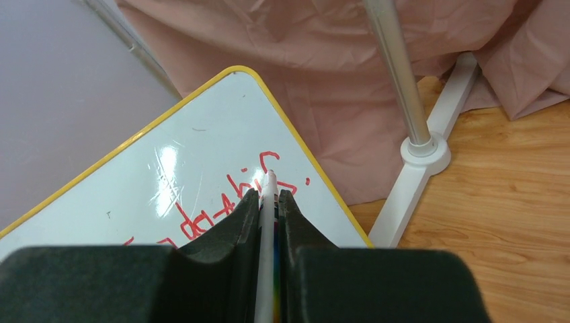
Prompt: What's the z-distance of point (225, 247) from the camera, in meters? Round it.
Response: Close to 0.08 meters.

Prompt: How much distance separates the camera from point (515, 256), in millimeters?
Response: Somewhere near 284 millimeters.

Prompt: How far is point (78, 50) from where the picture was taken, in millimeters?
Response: About 710 millimeters from the camera.

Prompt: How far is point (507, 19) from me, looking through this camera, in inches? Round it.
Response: 12 inches.

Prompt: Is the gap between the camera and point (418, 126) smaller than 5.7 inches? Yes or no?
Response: no

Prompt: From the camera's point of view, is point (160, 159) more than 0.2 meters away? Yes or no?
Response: yes

